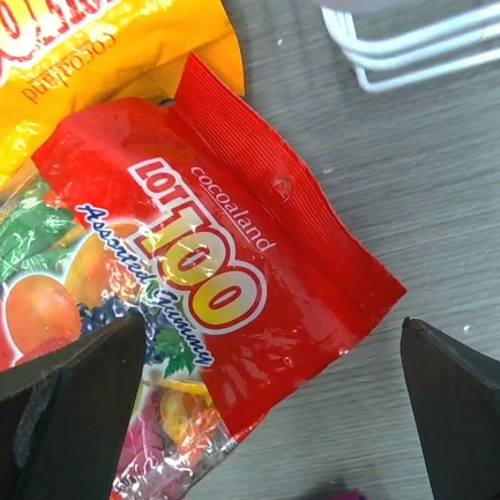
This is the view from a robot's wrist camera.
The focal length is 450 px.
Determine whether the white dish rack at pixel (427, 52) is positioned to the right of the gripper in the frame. Yes.
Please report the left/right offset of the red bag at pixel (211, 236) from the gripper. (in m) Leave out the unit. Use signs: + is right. -0.021
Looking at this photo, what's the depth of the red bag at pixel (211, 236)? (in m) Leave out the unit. 0.161
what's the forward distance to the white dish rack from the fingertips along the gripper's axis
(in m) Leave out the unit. 0.114
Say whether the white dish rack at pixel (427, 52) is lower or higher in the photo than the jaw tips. Higher.
